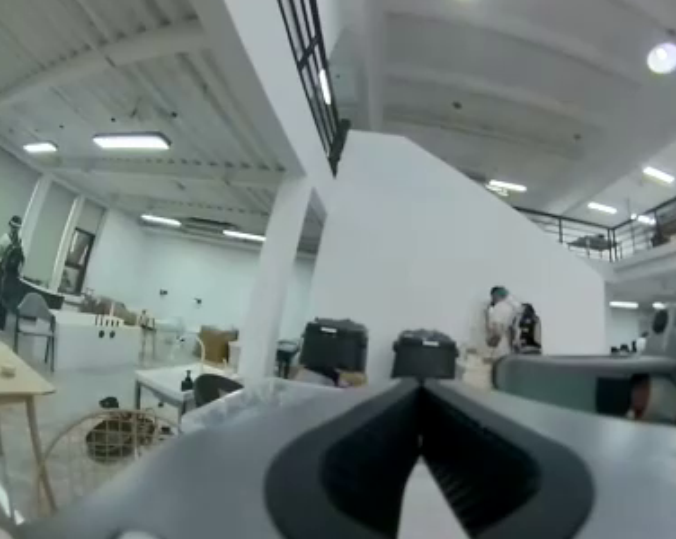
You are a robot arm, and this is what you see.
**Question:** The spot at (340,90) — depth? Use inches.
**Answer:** 218.8 inches.

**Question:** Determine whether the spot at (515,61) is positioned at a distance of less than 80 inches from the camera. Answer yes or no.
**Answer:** No.

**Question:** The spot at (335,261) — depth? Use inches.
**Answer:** 132.8 inches.

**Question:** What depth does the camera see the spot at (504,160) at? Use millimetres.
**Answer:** 6355 millimetres.

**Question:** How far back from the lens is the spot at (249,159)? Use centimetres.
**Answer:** 304.5 centimetres.

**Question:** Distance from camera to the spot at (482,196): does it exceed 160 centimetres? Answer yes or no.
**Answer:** Yes.

